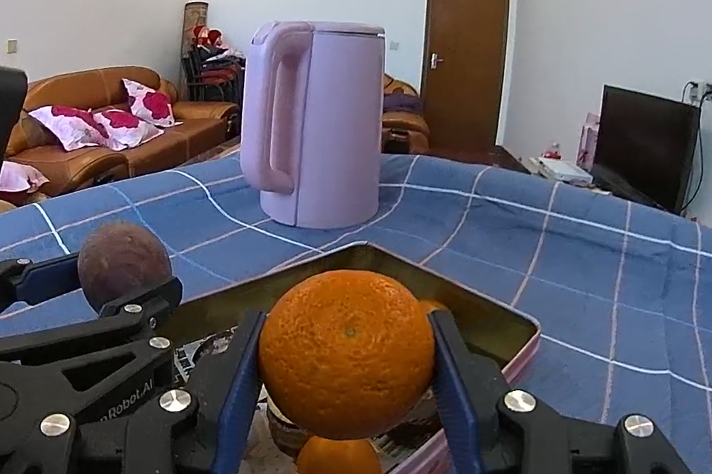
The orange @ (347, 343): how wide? Close to 0.042 m.
